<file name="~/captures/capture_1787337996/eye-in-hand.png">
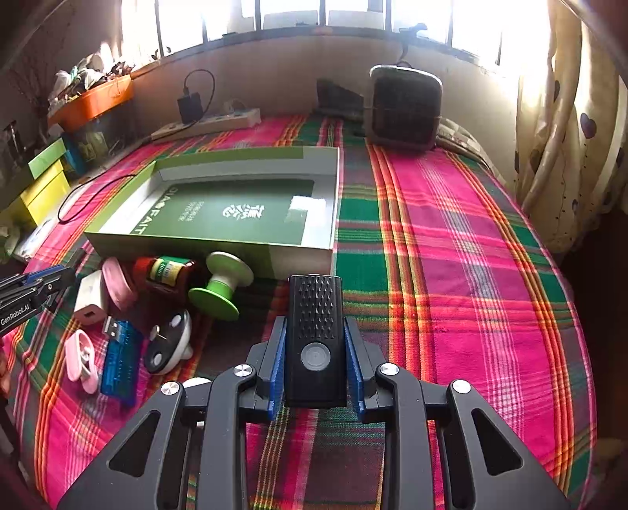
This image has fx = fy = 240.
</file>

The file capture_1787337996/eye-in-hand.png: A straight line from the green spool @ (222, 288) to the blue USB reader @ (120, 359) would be 0.08 m long.
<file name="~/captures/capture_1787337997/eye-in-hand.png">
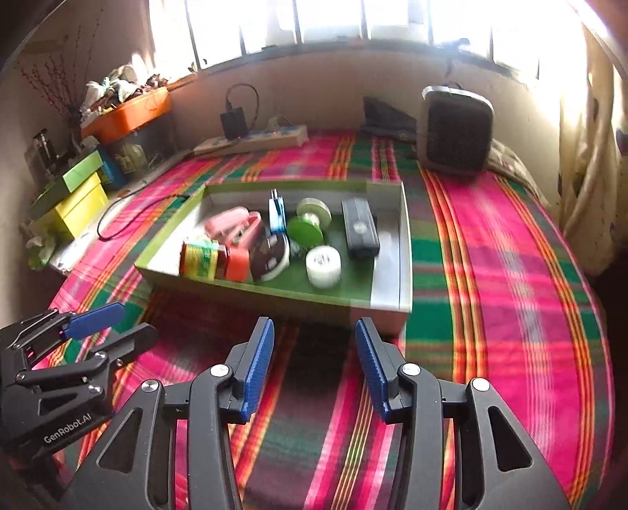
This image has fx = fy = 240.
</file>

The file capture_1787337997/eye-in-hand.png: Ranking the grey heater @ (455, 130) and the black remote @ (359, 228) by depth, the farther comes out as the grey heater.
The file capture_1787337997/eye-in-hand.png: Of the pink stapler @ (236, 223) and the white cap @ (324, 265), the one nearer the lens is the white cap.
